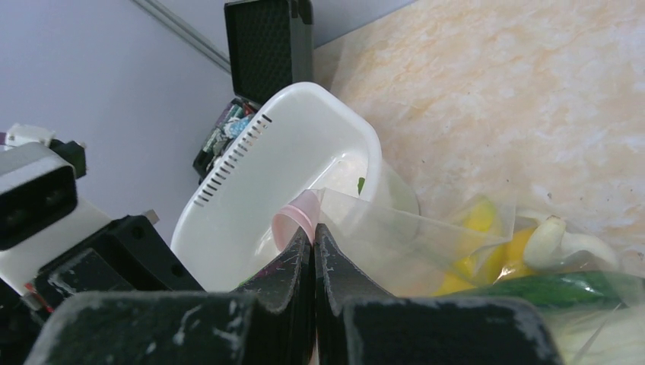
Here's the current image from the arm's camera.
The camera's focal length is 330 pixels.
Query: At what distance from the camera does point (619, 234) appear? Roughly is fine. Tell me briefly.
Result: Somewhere near 28 centimeters.
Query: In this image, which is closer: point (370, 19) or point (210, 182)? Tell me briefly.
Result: I'd say point (210, 182).
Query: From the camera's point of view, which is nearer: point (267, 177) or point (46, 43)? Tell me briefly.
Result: Point (267, 177) is the nearer one.
